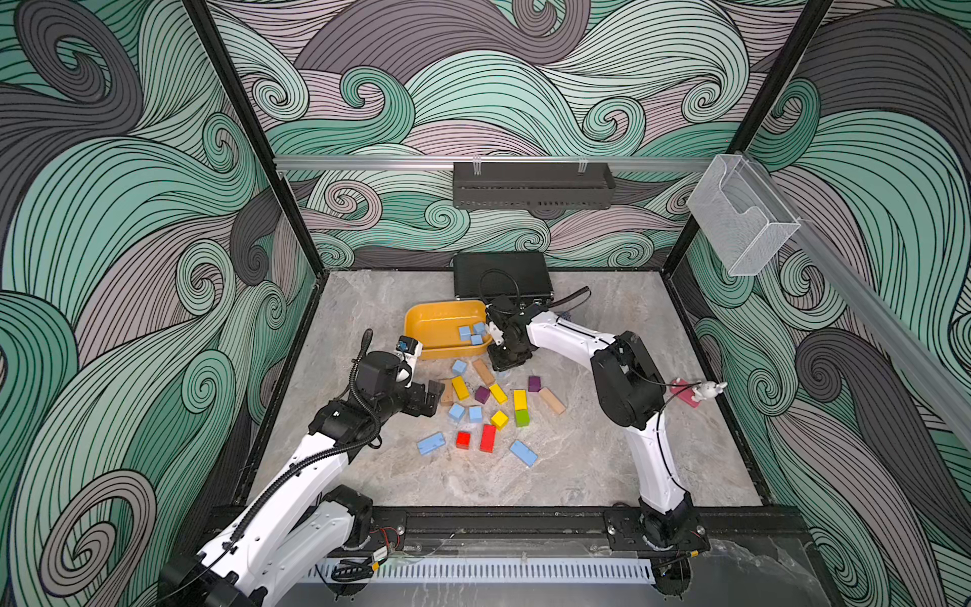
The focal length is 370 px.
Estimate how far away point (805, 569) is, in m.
0.700
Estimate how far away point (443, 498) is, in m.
0.792
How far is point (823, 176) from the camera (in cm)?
72.4
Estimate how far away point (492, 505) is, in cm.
78.3
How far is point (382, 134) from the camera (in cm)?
93.4
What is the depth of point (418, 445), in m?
0.852
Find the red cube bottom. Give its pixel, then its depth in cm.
(462, 438), 84.7 cm
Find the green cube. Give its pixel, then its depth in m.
(522, 418), 0.903 m
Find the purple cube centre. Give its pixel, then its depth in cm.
(481, 395), 92.9 cm
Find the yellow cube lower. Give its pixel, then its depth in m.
(500, 420), 0.884 m
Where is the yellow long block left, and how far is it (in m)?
(461, 389), 0.952 m
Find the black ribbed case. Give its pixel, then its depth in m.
(504, 279), 0.949 m
